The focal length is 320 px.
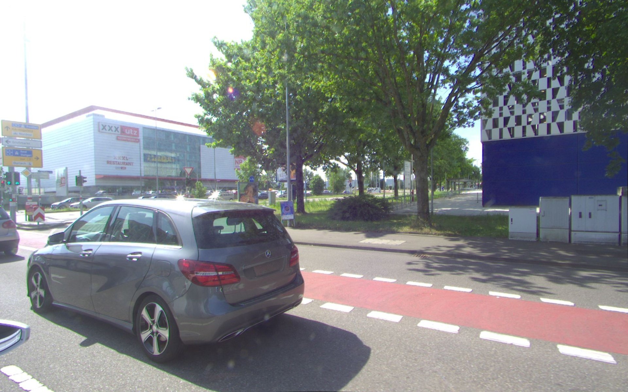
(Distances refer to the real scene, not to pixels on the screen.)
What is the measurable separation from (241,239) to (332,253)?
6.70 metres

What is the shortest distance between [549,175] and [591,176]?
2256mm

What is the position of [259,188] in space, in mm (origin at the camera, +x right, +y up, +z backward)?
(-3903, 877, -22668)

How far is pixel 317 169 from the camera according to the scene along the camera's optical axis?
96.8ft

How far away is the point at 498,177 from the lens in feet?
78.3

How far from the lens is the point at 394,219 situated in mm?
17856

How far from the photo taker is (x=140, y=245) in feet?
10.3

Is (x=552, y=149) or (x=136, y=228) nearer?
(x=136, y=228)

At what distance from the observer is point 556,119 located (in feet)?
88.6

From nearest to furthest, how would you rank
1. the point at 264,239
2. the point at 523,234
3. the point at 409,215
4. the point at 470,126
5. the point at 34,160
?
the point at 264,239
the point at 523,234
the point at 470,126
the point at 409,215
the point at 34,160

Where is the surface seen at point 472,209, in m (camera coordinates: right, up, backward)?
(11.15, -0.54, -22.62)

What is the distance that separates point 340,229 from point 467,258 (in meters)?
6.55

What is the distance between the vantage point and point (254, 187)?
73.8 feet

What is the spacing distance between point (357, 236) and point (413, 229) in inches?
91.6

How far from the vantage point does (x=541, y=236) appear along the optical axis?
10638 millimetres

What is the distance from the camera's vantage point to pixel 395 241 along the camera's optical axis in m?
11.4

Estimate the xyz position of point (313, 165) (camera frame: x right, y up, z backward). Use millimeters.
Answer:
(-56, 3157, -28896)

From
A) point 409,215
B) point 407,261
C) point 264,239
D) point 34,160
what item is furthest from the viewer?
point 34,160

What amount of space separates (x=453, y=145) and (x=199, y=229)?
64568 mm

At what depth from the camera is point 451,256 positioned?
9.08 metres

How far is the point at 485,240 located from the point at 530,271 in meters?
4.16

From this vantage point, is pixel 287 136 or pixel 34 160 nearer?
pixel 287 136

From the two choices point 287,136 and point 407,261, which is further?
point 287,136
